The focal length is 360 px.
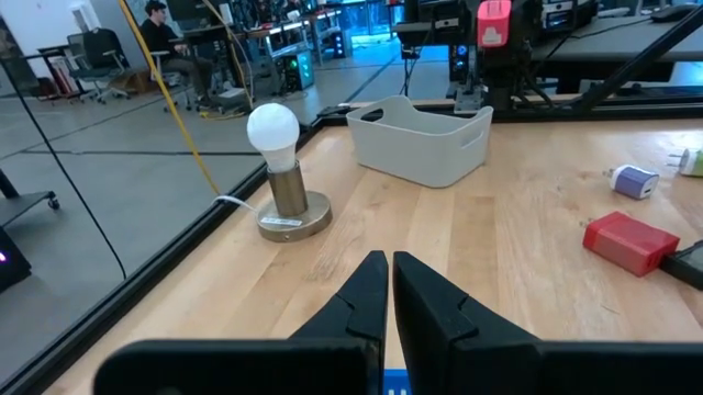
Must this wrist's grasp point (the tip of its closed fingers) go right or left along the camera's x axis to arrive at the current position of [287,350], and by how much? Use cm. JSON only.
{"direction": "left", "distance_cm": 1.7}

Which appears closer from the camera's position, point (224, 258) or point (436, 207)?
point (224, 258)

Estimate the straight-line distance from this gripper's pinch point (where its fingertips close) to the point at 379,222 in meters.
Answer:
0.34

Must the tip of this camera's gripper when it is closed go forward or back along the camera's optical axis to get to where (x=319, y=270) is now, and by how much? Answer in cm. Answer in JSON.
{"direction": "forward", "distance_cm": 27.4}

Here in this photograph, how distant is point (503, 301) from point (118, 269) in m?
1.99

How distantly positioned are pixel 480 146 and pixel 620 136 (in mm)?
259

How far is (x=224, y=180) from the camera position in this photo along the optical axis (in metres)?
2.58

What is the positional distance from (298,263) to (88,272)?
193.1 cm

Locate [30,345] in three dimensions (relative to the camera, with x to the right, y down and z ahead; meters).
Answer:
(-1.310, 0.582, 1.424)

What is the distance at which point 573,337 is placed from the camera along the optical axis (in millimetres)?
277

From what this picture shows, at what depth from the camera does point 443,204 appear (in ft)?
1.53

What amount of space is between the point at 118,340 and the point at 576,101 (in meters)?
0.79

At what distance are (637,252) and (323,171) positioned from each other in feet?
1.41

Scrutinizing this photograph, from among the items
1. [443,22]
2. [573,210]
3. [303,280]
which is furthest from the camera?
[443,22]

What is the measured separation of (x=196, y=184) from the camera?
256.6 cm

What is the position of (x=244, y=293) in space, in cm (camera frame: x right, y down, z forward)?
(-11.4, 9.6, 36.8)

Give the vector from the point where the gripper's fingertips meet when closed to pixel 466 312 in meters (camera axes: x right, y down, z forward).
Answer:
(0.011, 0.002, -0.042)

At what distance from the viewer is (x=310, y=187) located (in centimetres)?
55.9

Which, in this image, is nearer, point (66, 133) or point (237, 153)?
point (237, 153)

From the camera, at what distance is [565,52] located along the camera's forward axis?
0.85m

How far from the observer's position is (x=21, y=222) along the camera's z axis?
2407 millimetres

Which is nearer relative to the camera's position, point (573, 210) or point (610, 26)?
point (573, 210)

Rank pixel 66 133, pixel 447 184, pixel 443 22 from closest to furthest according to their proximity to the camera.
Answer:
pixel 447 184 → pixel 443 22 → pixel 66 133

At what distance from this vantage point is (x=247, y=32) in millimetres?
3891

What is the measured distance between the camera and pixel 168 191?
2527 millimetres

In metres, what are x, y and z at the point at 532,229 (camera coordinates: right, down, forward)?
(0.199, 0.032, 0.397)

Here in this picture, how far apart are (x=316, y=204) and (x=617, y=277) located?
1.090ft
